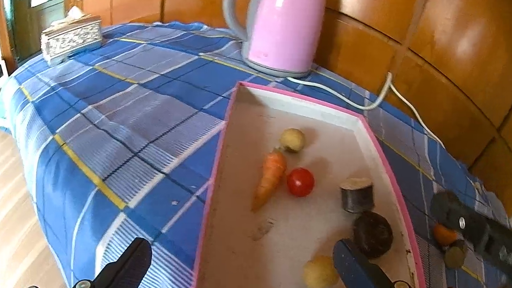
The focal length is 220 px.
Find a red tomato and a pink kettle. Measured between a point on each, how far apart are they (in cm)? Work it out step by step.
Red tomato: at (299, 179), depth ≈ 18.2 cm
Pink kettle: at (279, 35), depth ≈ 31.9 cm
Difference in the image plane ≈ 24.6 cm
Depth difference = 31.9 - 18.2 = 13.7 cm
Straight-line distance = √(difference in the image plane² + depth difference²) = √(24.6² + 13.7²) = 28.2 cm
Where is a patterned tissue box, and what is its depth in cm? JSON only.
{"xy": [84, 34], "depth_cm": 36.1}
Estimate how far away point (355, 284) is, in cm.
7.8
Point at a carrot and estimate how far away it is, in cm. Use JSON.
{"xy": [275, 162], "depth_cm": 19.2}
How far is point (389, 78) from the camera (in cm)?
32.7
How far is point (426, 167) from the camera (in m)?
0.302
